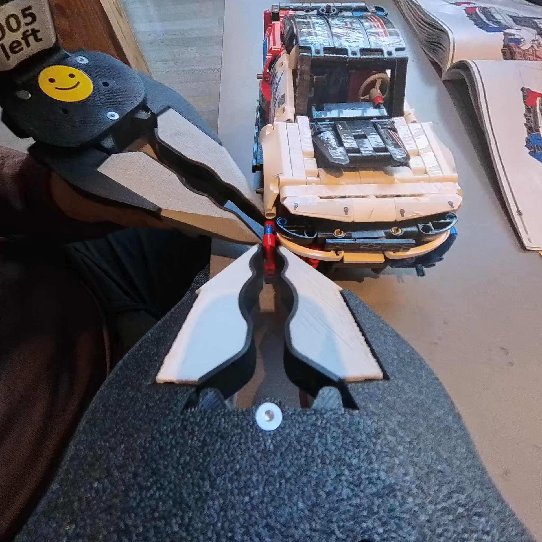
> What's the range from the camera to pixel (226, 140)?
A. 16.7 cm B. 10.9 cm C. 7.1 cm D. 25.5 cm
D. 25.5 cm
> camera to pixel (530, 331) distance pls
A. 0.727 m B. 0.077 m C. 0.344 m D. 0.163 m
D. 0.163 m
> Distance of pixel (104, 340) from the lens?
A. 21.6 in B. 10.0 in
B. 10.0 in
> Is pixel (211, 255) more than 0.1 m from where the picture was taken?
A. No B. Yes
B. Yes
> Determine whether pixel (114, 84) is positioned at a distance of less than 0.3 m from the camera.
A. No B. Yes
B. Yes
